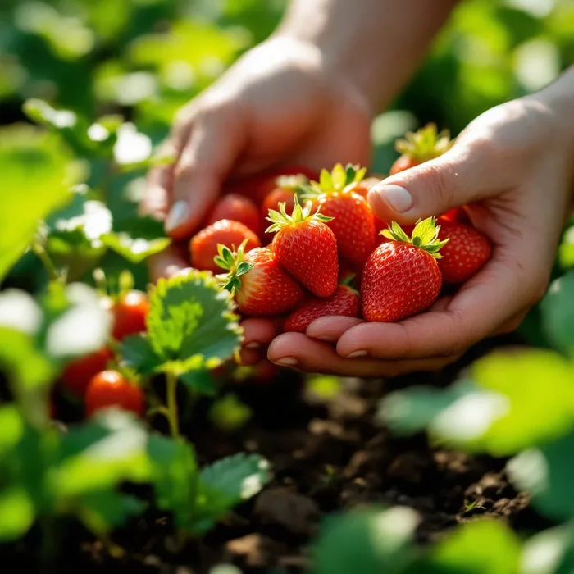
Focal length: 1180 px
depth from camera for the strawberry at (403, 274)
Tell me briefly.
49.1 cm.
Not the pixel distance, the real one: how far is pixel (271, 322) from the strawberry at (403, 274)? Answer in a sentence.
That's roughly 6.4 cm.
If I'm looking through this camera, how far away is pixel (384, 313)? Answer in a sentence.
The camera is 49.6 cm from pixel (384, 313).
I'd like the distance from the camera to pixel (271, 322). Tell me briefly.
Around 51.4 cm.
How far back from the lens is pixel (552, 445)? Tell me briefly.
Approximately 36.9 cm.
